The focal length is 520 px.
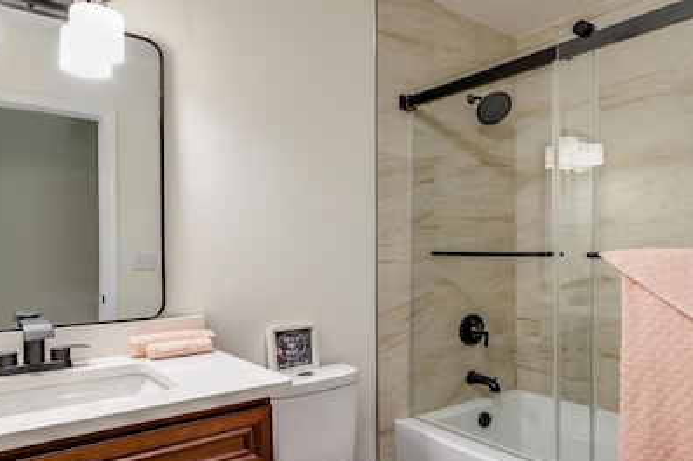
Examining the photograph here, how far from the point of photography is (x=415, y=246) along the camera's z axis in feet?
7.67

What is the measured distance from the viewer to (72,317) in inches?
57.9

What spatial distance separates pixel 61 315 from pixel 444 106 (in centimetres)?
173

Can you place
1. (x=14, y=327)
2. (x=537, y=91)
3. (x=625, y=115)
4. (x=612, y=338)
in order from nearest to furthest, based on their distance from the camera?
(x=14, y=327) → (x=612, y=338) → (x=625, y=115) → (x=537, y=91)

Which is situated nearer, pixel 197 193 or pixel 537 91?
pixel 197 193

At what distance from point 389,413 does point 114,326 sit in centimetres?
124

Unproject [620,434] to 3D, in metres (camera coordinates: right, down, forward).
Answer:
(0.83, 0.61, 1.53)

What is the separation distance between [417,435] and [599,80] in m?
1.53

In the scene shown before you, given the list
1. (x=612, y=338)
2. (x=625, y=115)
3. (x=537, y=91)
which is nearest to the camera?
(x=612, y=338)

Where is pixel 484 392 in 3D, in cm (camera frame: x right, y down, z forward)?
(67, 79, 248)

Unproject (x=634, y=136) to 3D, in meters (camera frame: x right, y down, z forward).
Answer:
(1.15, -0.37, 2.05)

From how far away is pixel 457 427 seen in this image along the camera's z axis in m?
2.23

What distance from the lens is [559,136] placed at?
1.85 metres

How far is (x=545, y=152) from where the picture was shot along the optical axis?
246 centimetres

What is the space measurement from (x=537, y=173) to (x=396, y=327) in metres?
1.09

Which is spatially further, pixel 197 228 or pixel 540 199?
pixel 540 199

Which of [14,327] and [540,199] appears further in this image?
[540,199]

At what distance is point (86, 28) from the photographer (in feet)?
4.86

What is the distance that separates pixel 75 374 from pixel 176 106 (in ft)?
2.86

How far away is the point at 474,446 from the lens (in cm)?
197

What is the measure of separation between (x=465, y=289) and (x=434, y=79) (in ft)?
3.33

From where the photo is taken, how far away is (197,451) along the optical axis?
1.08 meters

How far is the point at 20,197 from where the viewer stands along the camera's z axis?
1419 millimetres
